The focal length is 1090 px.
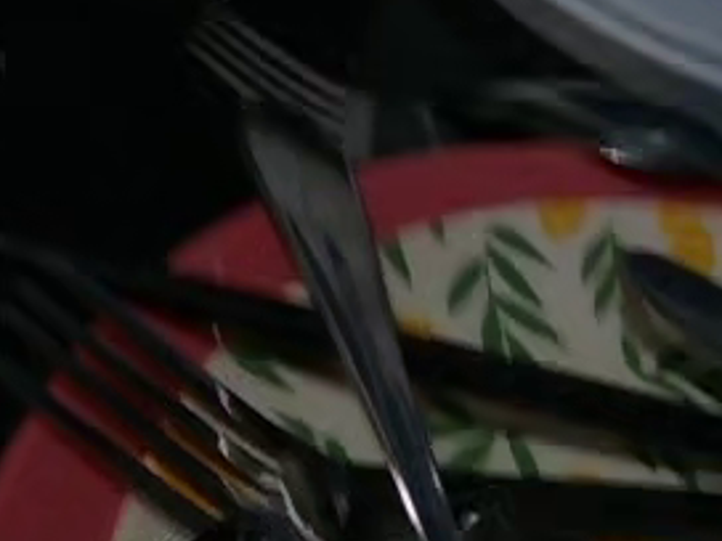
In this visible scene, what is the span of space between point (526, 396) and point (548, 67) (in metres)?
0.139

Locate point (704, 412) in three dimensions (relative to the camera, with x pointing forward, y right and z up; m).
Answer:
(0.178, 0.055, -0.023)

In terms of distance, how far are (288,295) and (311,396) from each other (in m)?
0.016

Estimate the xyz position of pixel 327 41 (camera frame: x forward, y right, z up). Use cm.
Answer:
(28.0, -0.9, 5.7)

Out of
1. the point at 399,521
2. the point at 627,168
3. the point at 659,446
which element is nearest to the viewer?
the point at 399,521

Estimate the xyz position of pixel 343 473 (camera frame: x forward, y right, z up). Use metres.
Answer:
(0.138, -0.002, -0.026)

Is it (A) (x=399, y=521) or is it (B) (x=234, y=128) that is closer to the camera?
(A) (x=399, y=521)

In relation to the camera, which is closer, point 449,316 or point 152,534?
point 152,534

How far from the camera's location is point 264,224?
0.174 meters

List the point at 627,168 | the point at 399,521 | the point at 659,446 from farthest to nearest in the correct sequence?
1. the point at 627,168
2. the point at 659,446
3. the point at 399,521

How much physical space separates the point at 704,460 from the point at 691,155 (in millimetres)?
74

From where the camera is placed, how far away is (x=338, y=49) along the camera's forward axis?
0.278 m

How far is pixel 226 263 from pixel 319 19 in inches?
5.38

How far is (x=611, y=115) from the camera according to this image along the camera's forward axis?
237mm

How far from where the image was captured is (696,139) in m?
0.227

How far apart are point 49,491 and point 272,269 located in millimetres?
50

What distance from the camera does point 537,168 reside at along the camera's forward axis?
0.722 feet

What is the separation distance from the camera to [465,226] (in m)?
0.205

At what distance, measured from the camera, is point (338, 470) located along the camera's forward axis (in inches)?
5.44

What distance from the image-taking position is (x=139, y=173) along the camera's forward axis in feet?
0.738

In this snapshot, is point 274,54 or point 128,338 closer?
point 128,338

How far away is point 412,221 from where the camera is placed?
20.2 centimetres

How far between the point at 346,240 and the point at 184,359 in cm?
3.4
